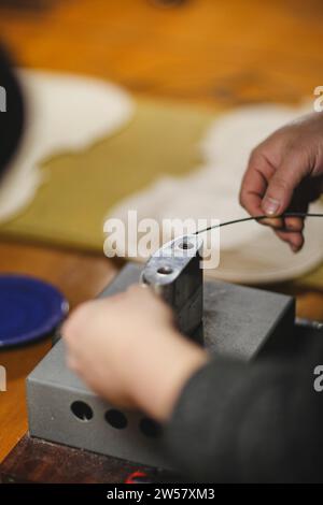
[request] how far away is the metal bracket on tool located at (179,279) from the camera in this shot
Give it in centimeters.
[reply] Around 109.4 centimeters.
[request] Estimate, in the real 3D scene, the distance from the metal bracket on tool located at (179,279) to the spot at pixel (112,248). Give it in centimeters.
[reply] Around 41.7 centimeters.
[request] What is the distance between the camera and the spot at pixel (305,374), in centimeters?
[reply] Around 96.0 centimeters.
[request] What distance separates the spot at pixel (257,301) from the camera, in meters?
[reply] Around 1.235 meters.
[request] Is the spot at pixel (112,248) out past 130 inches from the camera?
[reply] No.
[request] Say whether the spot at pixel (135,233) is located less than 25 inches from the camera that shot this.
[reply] No.
